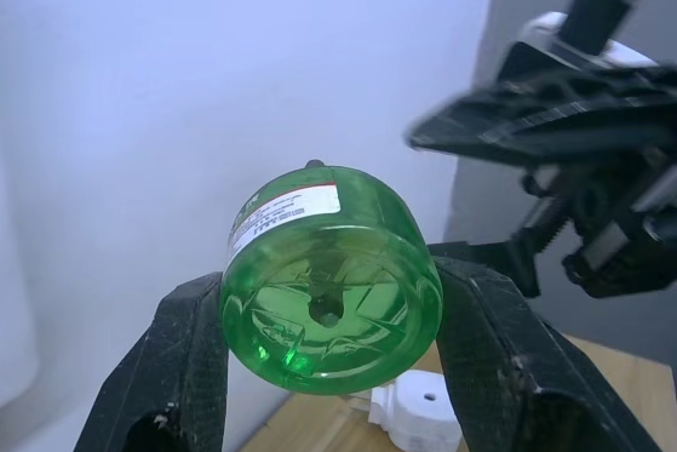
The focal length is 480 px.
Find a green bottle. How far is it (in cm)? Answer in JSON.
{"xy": [333, 295], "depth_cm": 9.0}
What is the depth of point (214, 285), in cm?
9.9
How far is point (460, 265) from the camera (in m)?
0.096
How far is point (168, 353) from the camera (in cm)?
7.1
